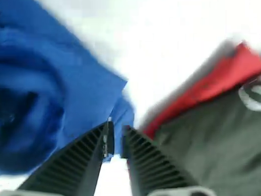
**Please report the distance between the lens and the red shirt at pixel 221,78. Report lengths in inches.**
7.3 inches

**Less than 20 inches from the camera: is that where point 228,181 is? Yes or no?**
Yes

**What's the camera's distance to point 219,115 (inches)?**
7.3 inches

**depth of point 156,111
Report lengths in inches.**
8.2 inches

**Let me know whether point 86,123 is farther from the camera than 4 inches. Yes or no?**
Yes

**Need to know the nearer one: point 98,33 or point 146,157.**
Point 146,157

